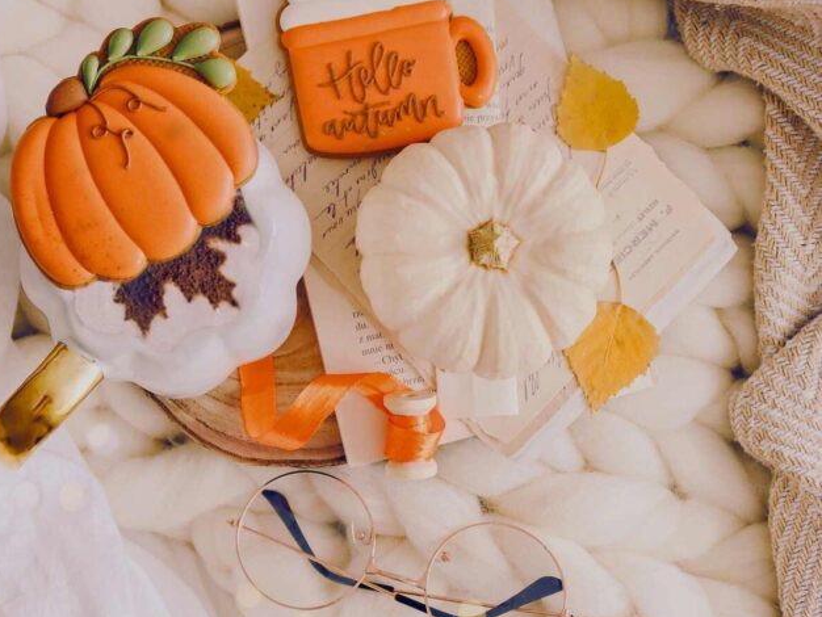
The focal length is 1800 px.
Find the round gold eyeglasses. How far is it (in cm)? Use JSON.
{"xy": [452, 591], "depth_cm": 73.4}
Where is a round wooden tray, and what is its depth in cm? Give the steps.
Pixel: (227, 404)
Endpoints: (196, 440), (322, 369)
Span in pixels = sqrt((322 - 196)**2 + (440 - 369)**2) = 145 px
Physical span ~ 5.9 cm
Depth = focal length * physical span / span in pixels = 1800 * 5.9 / 145 = 73.2 cm
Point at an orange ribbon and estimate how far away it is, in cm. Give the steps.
Pixel: (324, 402)
Endpoints: (242, 397), (443, 429)
Span in pixels = sqrt((443 - 242)**2 + (429 - 397)**2) = 204 px
Physical span ~ 8.1 cm
Depth = focal length * physical span / span in pixels = 1800 * 8.1 / 204 = 71.5 cm
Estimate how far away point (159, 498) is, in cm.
74.0
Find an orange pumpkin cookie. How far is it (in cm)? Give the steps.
Pixel: (131, 155)
Endpoints: (45, 276), (217, 32)
Span in pixels = sqrt((217 - 45)**2 + (276 - 32)**2) = 299 px
Physical span ~ 10.7 cm
Depth = focal length * physical span / span in pixels = 1800 * 10.7 / 299 = 64.4 cm
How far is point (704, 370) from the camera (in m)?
0.750
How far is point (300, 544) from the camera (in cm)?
73.7
